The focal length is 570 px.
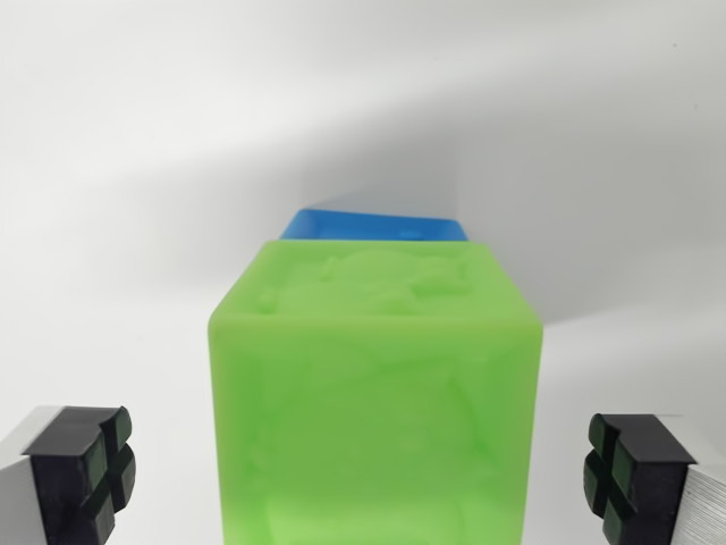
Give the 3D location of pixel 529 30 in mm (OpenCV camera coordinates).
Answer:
(47, -74, 174)

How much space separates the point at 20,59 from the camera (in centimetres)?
17.8

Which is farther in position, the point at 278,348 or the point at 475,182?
the point at 475,182

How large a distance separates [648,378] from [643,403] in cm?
1.0

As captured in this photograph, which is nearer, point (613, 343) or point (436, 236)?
point (436, 236)

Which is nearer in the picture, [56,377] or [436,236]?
[436,236]

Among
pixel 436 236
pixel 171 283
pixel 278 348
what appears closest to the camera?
pixel 278 348

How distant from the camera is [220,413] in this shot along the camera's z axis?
0.310 feet

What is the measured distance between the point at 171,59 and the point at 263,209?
53 millimetres

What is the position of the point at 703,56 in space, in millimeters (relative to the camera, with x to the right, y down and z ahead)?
(101, -66, 176)

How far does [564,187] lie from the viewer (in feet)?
0.617

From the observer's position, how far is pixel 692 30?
0.174 metres

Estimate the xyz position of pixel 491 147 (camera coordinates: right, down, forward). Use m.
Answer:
(0.038, -0.041, 0.185)

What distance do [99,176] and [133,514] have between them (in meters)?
0.132

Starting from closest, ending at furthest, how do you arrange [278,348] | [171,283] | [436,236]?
[278,348]
[436,236]
[171,283]

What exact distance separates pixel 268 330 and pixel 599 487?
67mm

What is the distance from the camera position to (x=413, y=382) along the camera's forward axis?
9.4cm

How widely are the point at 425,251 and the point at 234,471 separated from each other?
66 millimetres

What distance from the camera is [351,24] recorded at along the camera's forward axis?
0.175m

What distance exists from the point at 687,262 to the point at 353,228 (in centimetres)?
11.4

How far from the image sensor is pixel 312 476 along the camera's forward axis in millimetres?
99

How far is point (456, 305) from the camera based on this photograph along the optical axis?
0.101 metres

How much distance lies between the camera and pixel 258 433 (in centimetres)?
9.6
